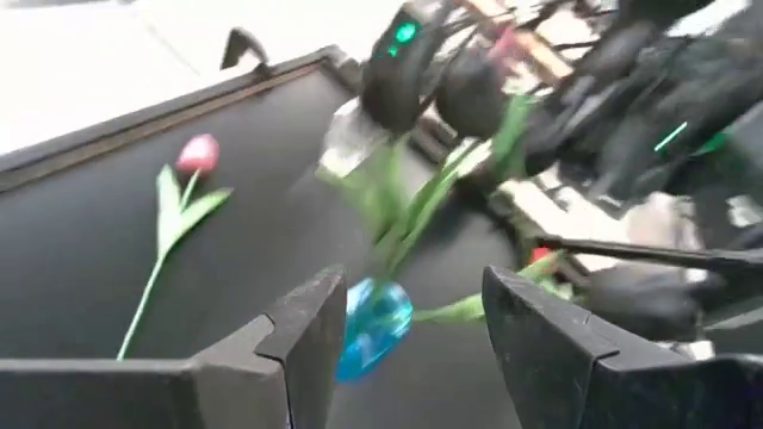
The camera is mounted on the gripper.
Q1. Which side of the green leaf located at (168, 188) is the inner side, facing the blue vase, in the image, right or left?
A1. right

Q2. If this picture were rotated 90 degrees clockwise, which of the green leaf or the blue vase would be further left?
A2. the blue vase

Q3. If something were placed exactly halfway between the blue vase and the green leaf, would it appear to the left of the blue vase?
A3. yes

